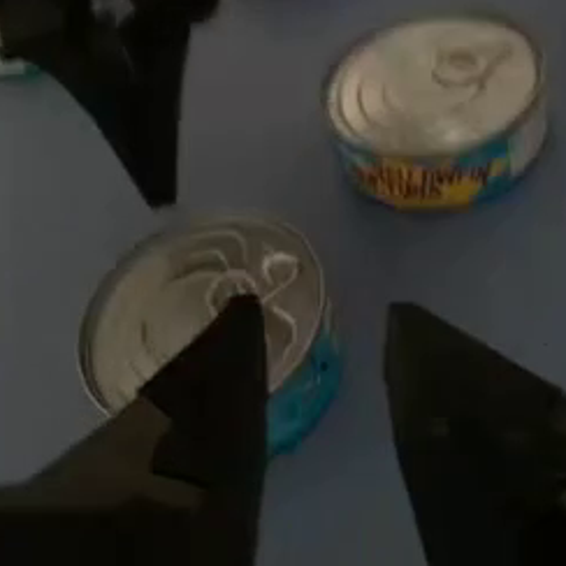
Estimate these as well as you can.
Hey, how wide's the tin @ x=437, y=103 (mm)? The breadth of the tin @ x=437, y=103 is about 79 millimetres.
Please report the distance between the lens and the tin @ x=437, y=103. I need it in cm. The distance from the camera to the tin @ x=437, y=103 is 27.8 centimetres.
